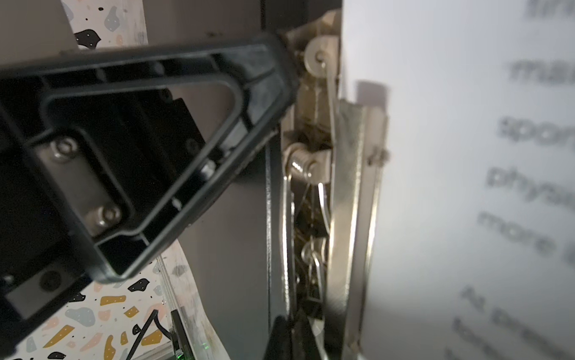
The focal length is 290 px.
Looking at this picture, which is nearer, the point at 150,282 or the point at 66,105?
the point at 66,105

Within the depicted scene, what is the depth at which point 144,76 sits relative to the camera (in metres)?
0.075

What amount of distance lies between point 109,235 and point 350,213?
2.86 inches

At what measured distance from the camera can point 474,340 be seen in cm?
5.2

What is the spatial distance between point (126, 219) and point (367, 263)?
0.242 ft

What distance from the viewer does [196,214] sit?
0.086 m

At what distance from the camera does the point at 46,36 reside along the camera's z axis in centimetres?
9.7

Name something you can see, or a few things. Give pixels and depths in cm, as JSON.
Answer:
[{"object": "files", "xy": [463, 135], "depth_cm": 4.4}]

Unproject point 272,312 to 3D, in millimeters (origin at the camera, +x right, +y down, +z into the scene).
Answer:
(-6, 53, 126)

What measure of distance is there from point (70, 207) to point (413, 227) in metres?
0.092

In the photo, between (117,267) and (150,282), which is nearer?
(117,267)

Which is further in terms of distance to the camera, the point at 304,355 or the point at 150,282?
the point at 150,282

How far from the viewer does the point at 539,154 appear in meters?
0.038

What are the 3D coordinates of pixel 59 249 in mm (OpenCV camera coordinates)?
(-71, 20, 90)

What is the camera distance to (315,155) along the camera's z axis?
0.231 ft

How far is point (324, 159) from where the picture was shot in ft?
0.229

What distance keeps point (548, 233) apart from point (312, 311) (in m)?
0.065

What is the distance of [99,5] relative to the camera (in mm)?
501
